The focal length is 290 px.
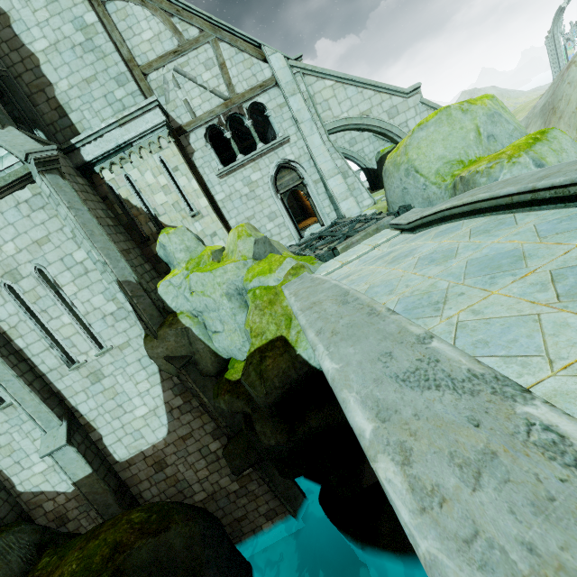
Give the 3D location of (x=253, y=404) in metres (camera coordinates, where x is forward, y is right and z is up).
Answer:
(6.95, -0.84, -2.79)

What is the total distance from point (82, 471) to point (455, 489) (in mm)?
11341

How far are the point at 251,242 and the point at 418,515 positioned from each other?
7.41 m

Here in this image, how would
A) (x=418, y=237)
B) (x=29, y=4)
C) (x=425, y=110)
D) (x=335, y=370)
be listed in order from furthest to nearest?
(x=425, y=110) → (x=29, y=4) → (x=418, y=237) → (x=335, y=370)

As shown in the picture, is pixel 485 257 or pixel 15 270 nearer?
pixel 485 257

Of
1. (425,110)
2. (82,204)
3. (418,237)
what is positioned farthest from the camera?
(425,110)

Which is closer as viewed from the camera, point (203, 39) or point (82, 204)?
point (82, 204)

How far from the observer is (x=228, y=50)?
11.1 metres

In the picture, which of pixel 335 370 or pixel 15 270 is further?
pixel 15 270

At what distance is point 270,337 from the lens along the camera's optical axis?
6.23m

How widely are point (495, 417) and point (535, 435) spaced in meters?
0.13

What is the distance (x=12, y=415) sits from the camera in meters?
8.94

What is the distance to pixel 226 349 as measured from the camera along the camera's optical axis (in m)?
8.33

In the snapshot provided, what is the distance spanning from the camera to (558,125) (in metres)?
29.5

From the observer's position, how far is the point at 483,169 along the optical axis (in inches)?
238

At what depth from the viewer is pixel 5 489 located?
363 inches

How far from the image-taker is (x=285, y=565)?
10430 mm

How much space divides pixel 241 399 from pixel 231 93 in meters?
11.4

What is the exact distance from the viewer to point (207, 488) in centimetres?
988

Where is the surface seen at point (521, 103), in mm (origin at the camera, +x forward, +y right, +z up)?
(66875, 54022, 42946)

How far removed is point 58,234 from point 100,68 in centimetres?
671

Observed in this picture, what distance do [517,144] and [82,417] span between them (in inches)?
543

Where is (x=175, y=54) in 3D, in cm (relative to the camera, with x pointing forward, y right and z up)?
(1091, -428, 885)
